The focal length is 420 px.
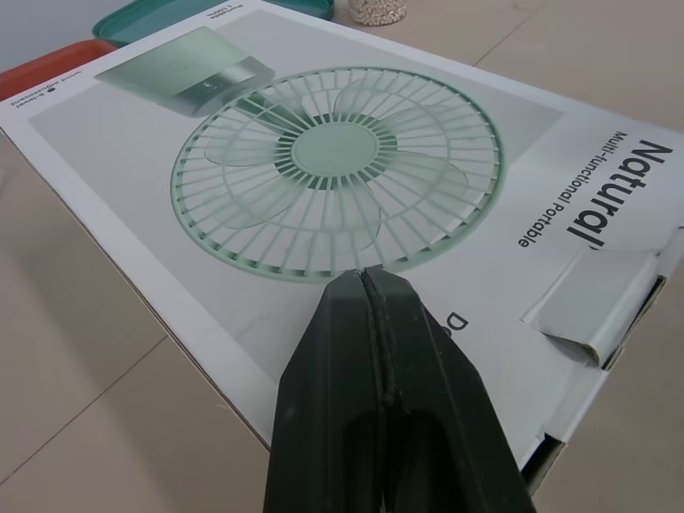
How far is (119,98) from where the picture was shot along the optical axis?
17.8 cm

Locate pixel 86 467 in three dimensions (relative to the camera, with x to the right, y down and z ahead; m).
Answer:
(-0.102, 0.084, 0.165)

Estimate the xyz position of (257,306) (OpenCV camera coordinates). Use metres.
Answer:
(-0.021, 0.012, 0.106)

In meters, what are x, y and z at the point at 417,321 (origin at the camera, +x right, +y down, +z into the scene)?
(0.014, 0.012, 0.075)

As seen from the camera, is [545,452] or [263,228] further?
[263,228]

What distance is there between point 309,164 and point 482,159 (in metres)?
0.06

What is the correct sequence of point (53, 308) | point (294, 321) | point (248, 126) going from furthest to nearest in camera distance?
point (53, 308) → point (248, 126) → point (294, 321)

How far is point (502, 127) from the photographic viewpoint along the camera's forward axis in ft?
0.46

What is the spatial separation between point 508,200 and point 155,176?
0.11 m

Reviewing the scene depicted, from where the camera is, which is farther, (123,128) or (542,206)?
(123,128)

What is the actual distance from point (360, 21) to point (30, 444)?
40.9 cm

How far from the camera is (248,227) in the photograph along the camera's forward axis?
123 mm

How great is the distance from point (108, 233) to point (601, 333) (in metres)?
0.14

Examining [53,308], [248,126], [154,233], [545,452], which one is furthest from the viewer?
[53,308]

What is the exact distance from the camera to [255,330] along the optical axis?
0.10 m

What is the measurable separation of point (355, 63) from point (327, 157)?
6.3 cm

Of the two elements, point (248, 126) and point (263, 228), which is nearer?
point (263, 228)

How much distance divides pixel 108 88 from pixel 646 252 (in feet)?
0.69

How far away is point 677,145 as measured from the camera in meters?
0.13

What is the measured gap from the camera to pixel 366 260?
11.2cm

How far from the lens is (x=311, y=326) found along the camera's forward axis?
79 millimetres

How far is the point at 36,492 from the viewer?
0.16 metres

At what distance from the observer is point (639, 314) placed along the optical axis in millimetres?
96
